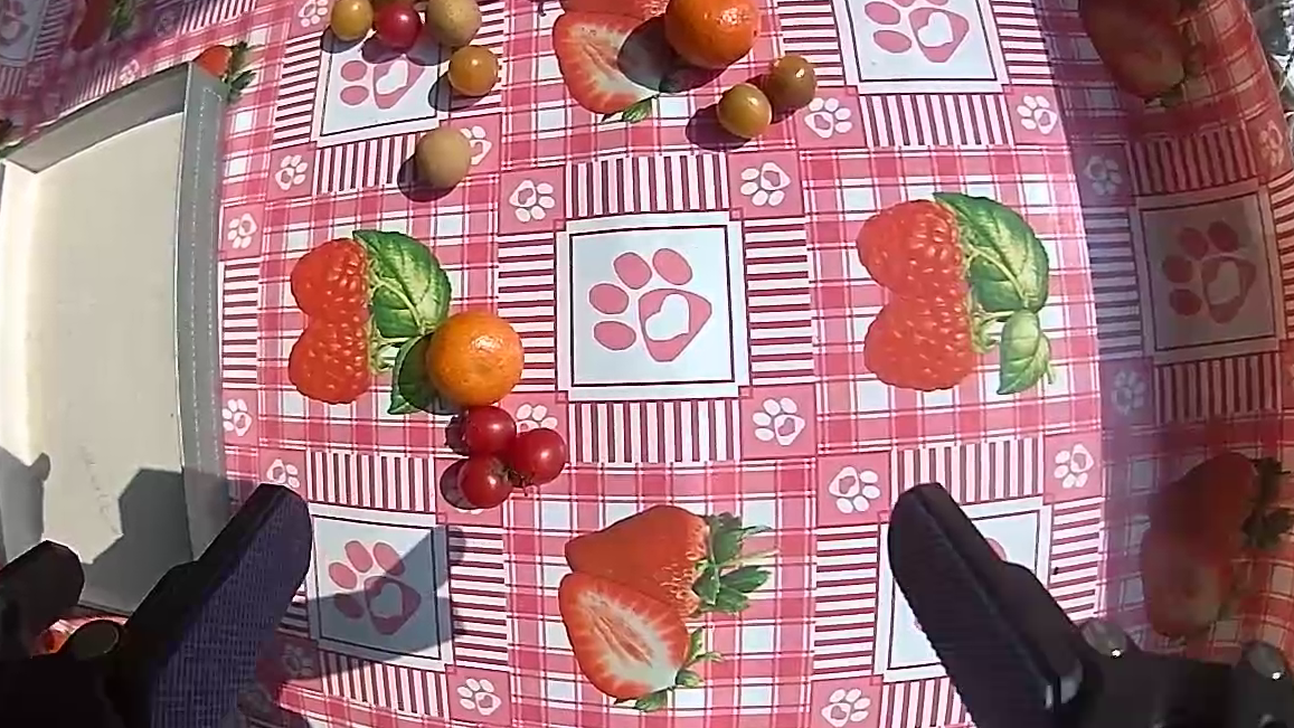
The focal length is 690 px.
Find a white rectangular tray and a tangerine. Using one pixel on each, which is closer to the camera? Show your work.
White rectangular tray: pixel (78, 315), depth ~ 34.1 cm
Tangerine: pixel (475, 357), depth ~ 25.6 cm
Compare the depths: 25.6 < 34.1
Answer: tangerine
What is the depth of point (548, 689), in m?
0.259
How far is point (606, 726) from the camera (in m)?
0.251
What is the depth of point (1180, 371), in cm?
21.8
